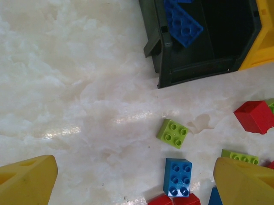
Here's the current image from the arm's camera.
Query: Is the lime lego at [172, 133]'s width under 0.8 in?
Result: No
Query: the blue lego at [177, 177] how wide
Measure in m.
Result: The blue lego at [177, 177]: about 0.035 m.
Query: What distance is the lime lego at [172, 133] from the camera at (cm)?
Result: It's 23.1 cm away.
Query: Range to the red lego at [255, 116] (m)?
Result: Roughly 0.239 m.
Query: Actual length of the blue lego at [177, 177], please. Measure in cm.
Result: I'd guess 4.9 cm.
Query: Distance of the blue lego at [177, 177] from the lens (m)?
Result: Around 0.230 m.
